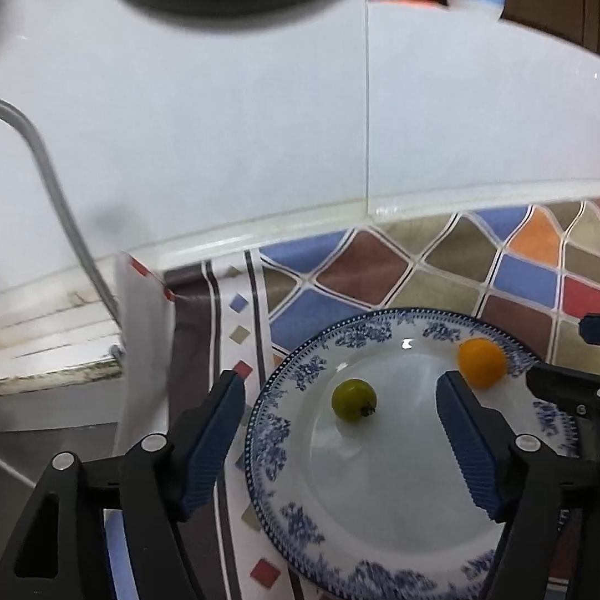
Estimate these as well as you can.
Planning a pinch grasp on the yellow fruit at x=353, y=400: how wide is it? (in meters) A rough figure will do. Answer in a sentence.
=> That'd be about 0.03 m.
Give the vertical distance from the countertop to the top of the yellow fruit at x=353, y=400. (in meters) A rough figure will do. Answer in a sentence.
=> Its top is 0.03 m up.
